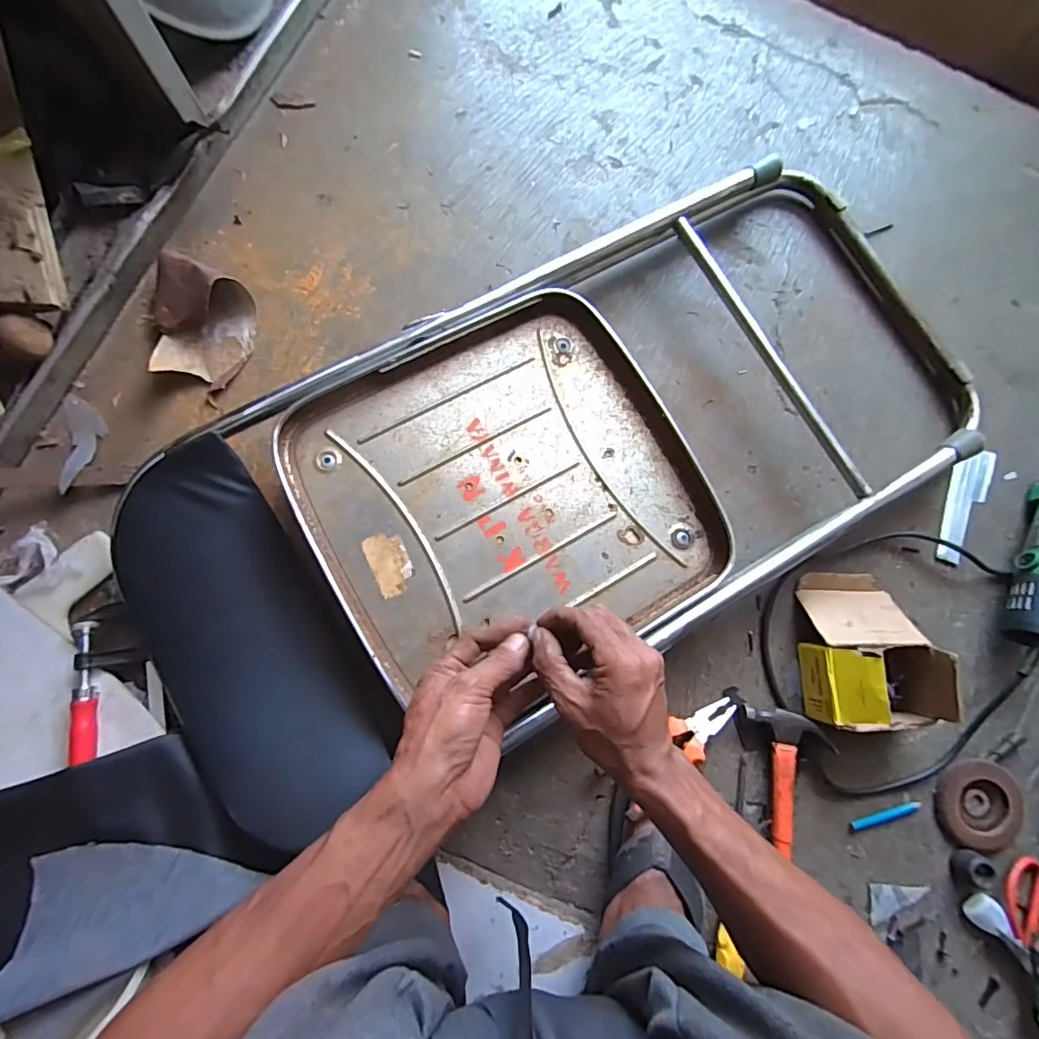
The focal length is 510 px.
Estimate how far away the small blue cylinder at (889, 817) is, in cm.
56.0
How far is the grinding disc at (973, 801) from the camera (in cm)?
56.8
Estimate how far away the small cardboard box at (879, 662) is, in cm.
54.8
